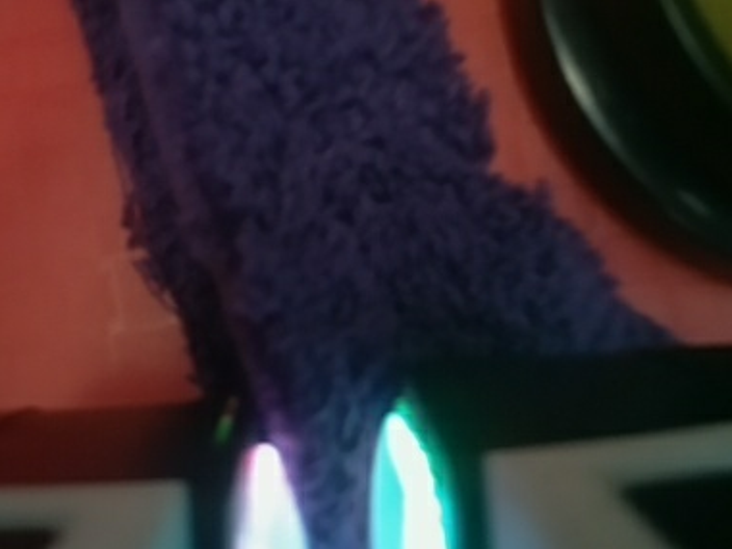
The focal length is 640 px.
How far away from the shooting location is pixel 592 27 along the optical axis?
0.266ft

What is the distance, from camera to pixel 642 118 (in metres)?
0.081

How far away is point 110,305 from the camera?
8.8 centimetres

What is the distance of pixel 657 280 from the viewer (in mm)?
95

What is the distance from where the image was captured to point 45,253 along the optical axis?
8.8 cm

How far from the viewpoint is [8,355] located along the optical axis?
0.087m

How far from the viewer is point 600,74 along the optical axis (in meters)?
0.081

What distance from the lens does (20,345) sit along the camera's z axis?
8.8 centimetres
